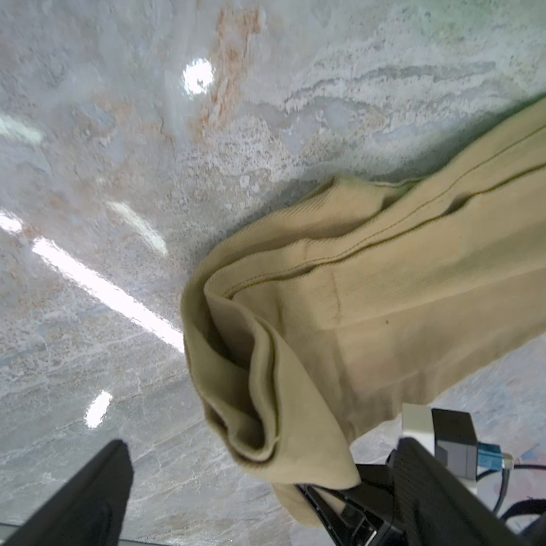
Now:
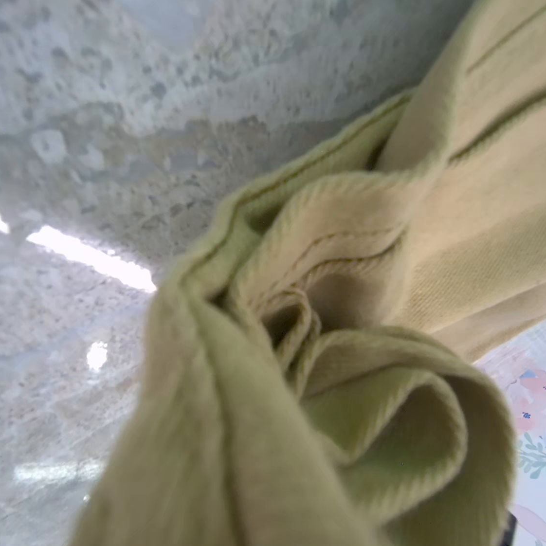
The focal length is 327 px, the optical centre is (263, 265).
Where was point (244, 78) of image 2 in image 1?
[317, 163]
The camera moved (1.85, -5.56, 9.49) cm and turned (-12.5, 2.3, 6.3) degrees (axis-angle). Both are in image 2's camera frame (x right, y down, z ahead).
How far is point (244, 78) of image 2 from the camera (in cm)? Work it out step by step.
In image 1: (317, 163)
Lens distortion: small, but non-square pixels can throw off triangulation
Depth by eye ≈ 7.0 cm
